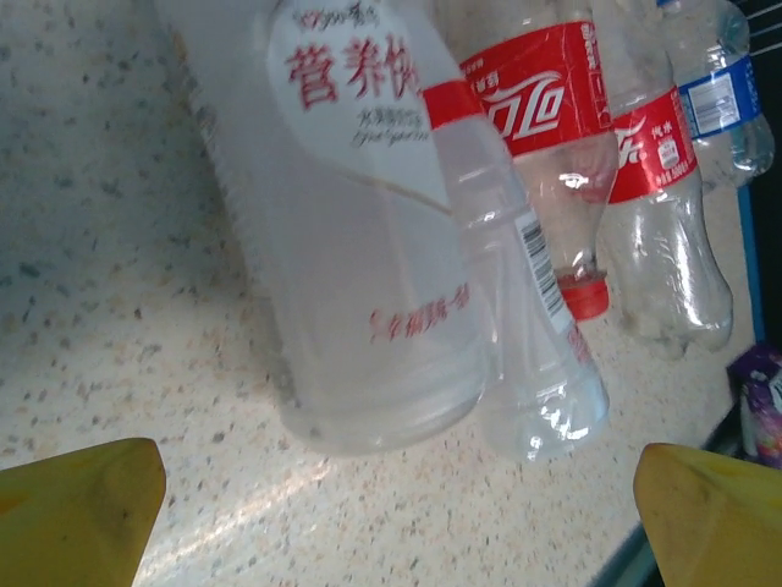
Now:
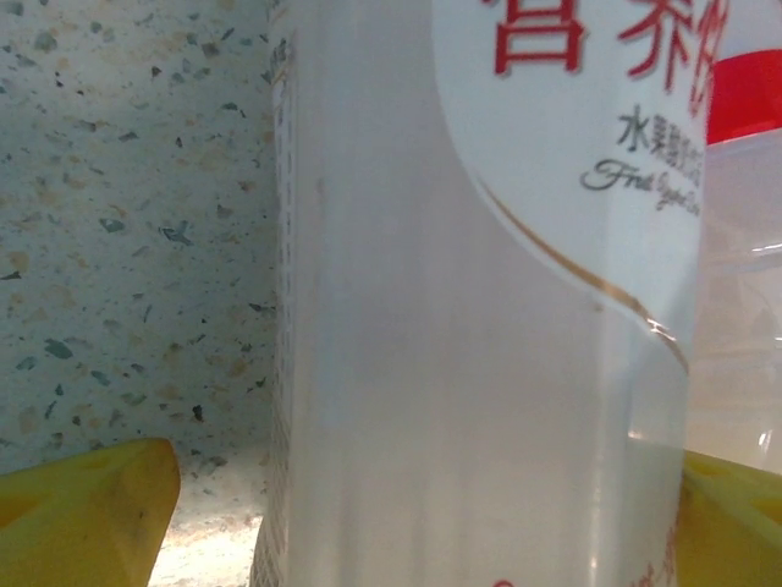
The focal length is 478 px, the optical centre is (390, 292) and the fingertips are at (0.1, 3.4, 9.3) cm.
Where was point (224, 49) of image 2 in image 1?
[133, 66]
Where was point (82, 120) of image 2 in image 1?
[35, 109]
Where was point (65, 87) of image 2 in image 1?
[19, 87]
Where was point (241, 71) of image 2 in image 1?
[146, 81]
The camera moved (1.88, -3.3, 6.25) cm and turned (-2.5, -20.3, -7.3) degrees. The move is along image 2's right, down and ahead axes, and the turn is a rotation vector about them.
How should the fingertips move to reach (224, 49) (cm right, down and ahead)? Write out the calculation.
Same point in image 1: (133, 66)
Lens distortion: small
With the camera's turn undone = (133, 66) rotated by (2.5, 20.3, 7.3) degrees = (348, 47)
Disparity in x = 348 − 224 = 124 px
Pixels from centre = 348 − 390 = -42 px
Depth = (focal length × move right − pixels from centre × move ahead) ÷ disparity = (478 × 1.88 − (-42) × 6.25) ÷ 124 = (898.64 − (-262.5)) ÷ 124 = 1161.14 ÷ 124 = 9.4 cm
Right of the camera = (x − centre x) × depth ÷ focal length = (224 − 390) × 9.4 ÷ 478 = -3.3 cm
Down from the camera = (y − centre y) × depth ÷ focal length = (49 − 292) × 9.4 ÷ 478 = -4.8 cm
From the fingertips = (right, down, depth) − fingertips = (-3.3, -4.8, 9.4) − (0.1, 3.4, 9.3) = (-3.4, -8.2, 0.1) cm
Is that point where the fingertips would close? no
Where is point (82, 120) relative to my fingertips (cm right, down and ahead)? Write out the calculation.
Same point in image 1: (35, 109)
Lens distortion: small
With the camera's turn undone = (35, 109) rotated by (2.5, 20.3, 7.3) degrees = (268, 88)
Disparity in x = 268 − 82 = 186 px
Pixels from centre = 268 − 390 = -122 px
Depth = (focal length × move right − pixels from centre × move ahead) ÷ disparity = (478 × 1.88 − (-122) × 6.25) ÷ 186 = (898.64 − (-762.5)) ÷ 186 = 1661.14 ÷ 186 = 8.9 cm
Right of the camera = (x − centre x) × depth ÷ focal length = (82 − 390) × 8.9 ÷ 478 = -5.7 cm
Down from the camera = (y − centre y) × depth ÷ focal length = (120 − 292) × 8.9 ÷ 478 = -3.2 cm
From the fingertips = (right, down, depth) − fingertips = (-5.7, -3.2, 8.9) − (0.1, 3.4, 9.3) = (-5.8, -6.6, -0.4) cm
Is that point where the fingertips would close? no
